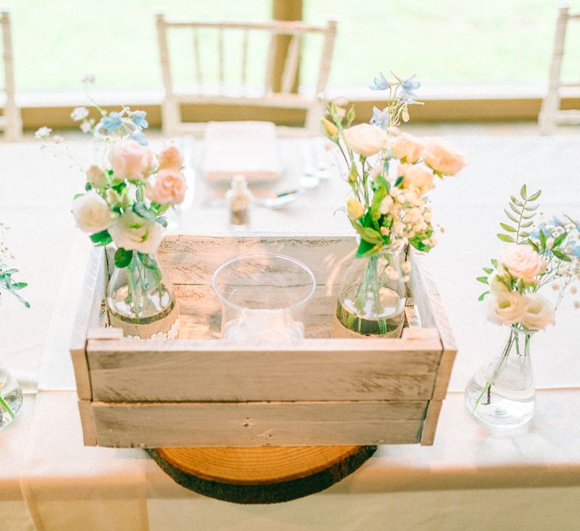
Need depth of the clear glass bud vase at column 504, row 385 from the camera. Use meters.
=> approx. 1.327 m
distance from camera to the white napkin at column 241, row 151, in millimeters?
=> approx. 1849 mm
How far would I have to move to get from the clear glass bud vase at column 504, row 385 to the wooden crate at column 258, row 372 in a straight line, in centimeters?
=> approx. 34.5 cm
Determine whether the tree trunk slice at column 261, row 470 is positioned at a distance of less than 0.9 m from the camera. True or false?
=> false
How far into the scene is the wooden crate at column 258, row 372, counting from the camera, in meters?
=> approx. 1.199 m
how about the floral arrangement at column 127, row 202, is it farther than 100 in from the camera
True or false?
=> false
